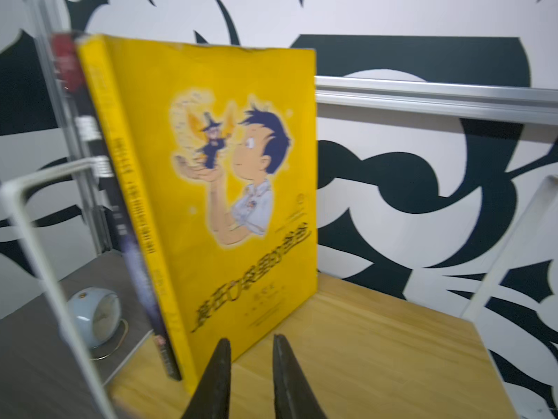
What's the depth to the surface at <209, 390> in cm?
6.5 cm
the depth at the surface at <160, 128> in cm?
11.7 cm
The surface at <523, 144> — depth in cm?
30.6 cm
